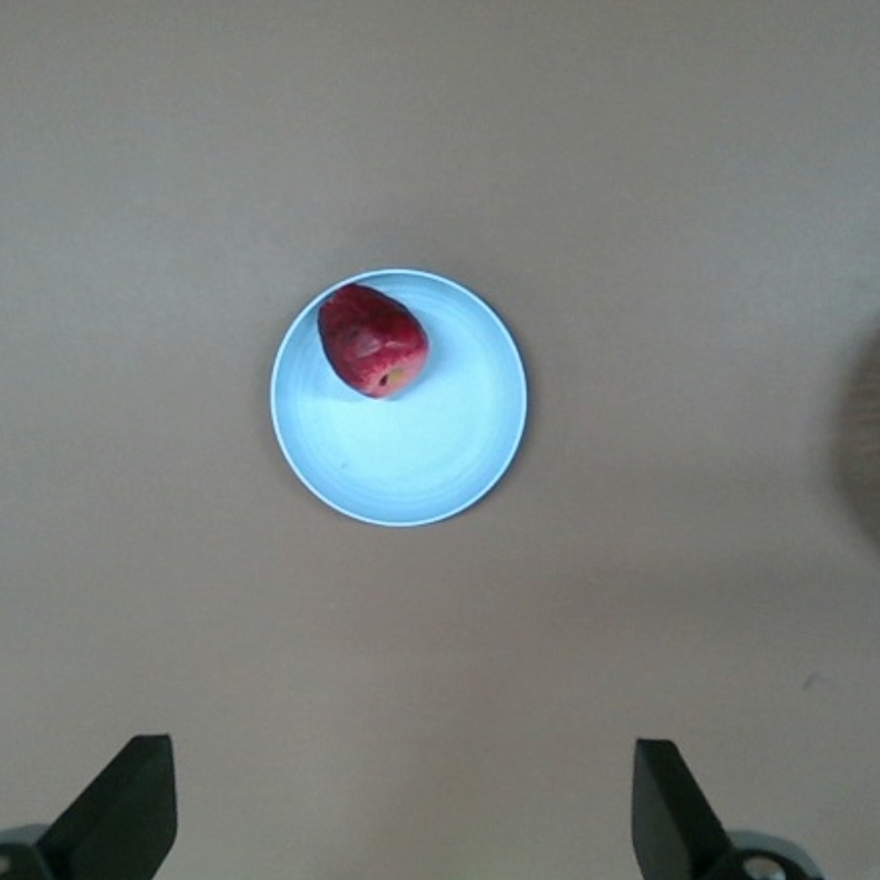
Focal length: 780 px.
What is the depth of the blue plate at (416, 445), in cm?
60.4
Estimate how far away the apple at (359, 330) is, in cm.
55.1
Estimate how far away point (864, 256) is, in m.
0.605
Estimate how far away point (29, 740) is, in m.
0.675
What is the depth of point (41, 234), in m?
0.604
